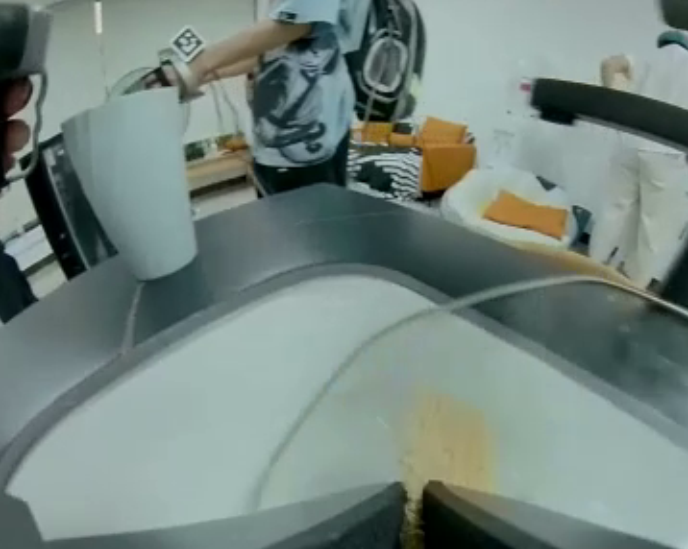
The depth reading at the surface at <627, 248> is 1.22 m.
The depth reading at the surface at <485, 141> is 2.44 m.
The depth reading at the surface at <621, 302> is 0.14 m.
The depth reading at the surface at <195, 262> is 0.24 m.
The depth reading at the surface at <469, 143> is 2.58 m.
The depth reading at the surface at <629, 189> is 1.09 m.
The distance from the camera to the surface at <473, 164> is 2.60 m.
